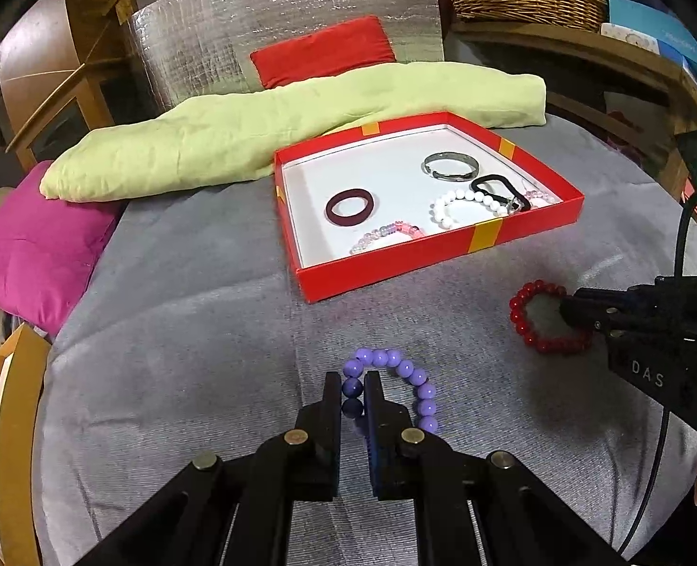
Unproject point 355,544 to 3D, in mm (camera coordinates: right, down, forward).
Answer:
(4, 125, 99)

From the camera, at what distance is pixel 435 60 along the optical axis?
2.489ft

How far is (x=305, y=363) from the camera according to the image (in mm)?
174

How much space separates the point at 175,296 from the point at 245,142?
22.6 cm

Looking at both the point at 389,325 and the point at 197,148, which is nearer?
the point at 389,325

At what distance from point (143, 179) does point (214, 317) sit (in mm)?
277

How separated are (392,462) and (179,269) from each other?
0.285 metres

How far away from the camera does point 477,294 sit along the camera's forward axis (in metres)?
0.182

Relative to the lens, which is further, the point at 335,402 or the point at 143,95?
the point at 143,95

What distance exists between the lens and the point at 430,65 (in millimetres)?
414

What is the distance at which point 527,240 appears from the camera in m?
0.208

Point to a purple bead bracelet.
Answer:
(412, 381)

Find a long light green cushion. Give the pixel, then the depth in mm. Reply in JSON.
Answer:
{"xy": [300, 120], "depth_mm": 358}

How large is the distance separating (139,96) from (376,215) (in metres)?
0.994

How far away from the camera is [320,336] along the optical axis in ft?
0.608

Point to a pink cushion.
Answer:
(33, 259)

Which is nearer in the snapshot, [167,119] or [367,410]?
[367,410]

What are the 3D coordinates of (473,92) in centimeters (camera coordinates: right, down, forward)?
(20.1, -31.4, 36.9)

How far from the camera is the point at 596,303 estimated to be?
0.126m

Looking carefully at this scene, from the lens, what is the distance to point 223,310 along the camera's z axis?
0.219 m
